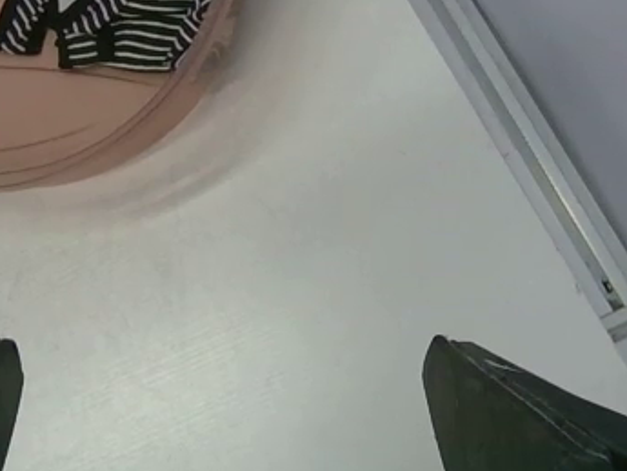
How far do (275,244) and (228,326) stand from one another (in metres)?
0.071

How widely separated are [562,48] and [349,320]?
239mm

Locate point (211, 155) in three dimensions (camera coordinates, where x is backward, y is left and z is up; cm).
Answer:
(-56.2, 8.1, 6.3)

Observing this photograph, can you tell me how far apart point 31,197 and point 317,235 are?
23.7cm

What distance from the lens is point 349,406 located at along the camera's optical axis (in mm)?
511

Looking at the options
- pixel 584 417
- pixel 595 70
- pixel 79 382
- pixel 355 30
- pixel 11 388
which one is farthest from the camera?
pixel 355 30

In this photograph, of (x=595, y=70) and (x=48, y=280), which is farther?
(x=48, y=280)

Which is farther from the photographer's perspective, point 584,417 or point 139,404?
point 139,404

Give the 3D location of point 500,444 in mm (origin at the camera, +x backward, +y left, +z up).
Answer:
(-111, -28, -31)

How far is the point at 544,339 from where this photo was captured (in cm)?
51.2

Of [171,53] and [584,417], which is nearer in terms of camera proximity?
[584,417]

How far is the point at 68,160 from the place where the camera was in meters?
0.468

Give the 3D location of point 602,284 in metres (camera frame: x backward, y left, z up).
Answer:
(-0.526, -0.200, -0.035)

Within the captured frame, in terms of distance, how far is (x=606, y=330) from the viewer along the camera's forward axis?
514 millimetres

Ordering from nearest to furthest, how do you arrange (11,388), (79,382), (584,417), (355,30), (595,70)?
(584,417) → (11,388) → (595,70) → (79,382) → (355,30)

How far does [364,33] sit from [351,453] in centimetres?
32.0

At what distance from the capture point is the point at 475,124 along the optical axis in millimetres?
552

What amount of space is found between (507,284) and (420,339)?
72 mm

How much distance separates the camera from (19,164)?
0.487 metres

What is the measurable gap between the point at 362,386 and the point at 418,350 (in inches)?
1.86

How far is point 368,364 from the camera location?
1.694ft

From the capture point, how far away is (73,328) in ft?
1.767

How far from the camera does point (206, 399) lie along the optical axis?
0.519 meters
